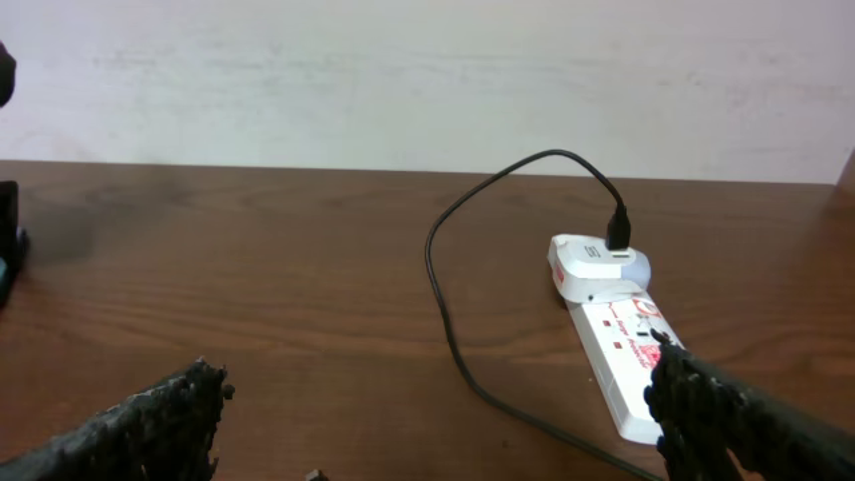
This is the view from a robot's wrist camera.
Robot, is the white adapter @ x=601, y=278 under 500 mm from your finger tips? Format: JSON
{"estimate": true}
